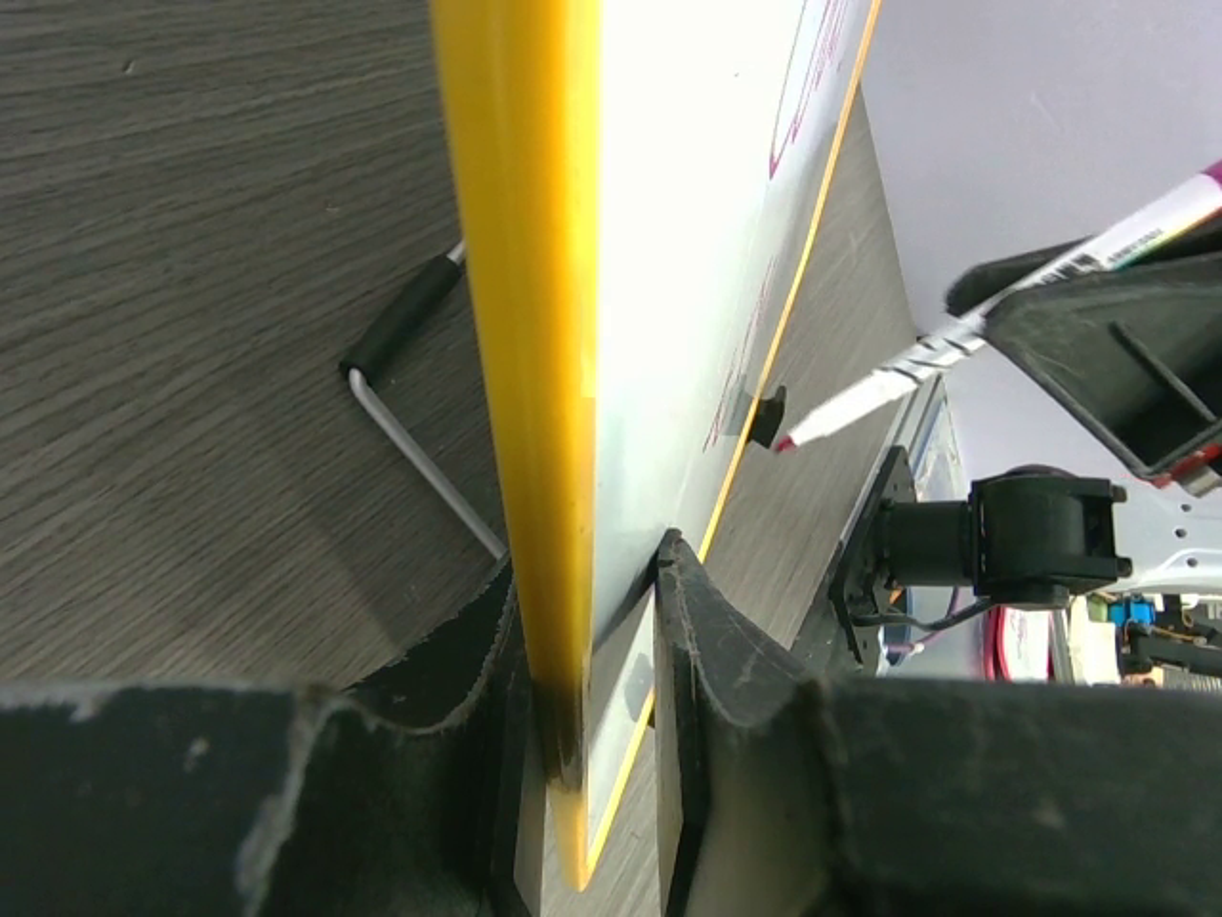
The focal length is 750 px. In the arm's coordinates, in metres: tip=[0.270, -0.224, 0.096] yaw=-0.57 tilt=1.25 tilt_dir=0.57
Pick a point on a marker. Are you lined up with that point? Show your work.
Marker: pixel (1190, 201)
Spot straight below the gripper: (345, 563)
Gap right in the image: about 0.122 m
Gap up in the image: about 0.094 m
Image right, in the arm's axes = (cos(yaw), sin(yaw)) = (cos(-0.57), sin(-0.57)) = (0.842, -0.540)
Image up, in the arm's axes = (-sin(yaw), cos(yaw)) = (0.540, 0.842)
Move = gap right * image right + gap up * image up = 0.122 * (0.842, -0.540) + 0.094 * (0.540, 0.842) = (0.153, 0.013) m
Target = tip + move = (0.270, -0.224) + (0.153, 0.013) = (0.423, -0.211) m
Length of the move = sqrt(0.153^2 + 0.013^2) = 0.154 m
Lined up (within 0.02 m)? 0.154 >= 0.02, so no
